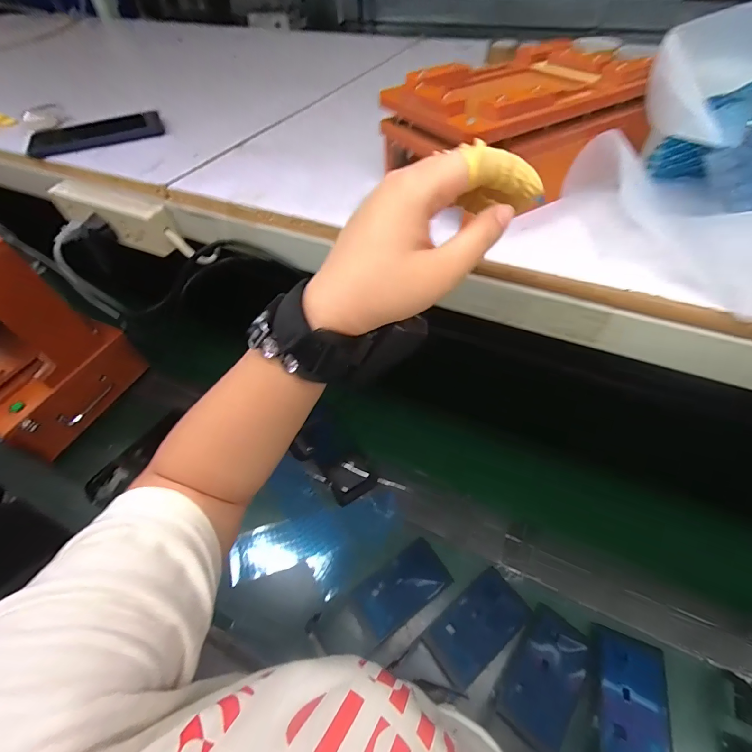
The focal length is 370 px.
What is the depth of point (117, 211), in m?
0.419
